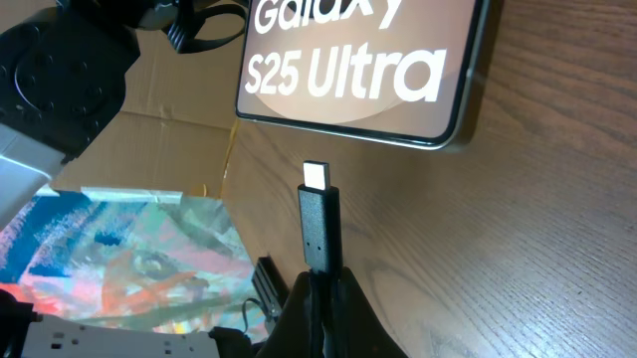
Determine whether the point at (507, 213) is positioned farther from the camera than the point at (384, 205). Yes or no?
No.
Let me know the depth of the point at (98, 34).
~6.2in.
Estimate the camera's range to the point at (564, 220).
~9.4in.
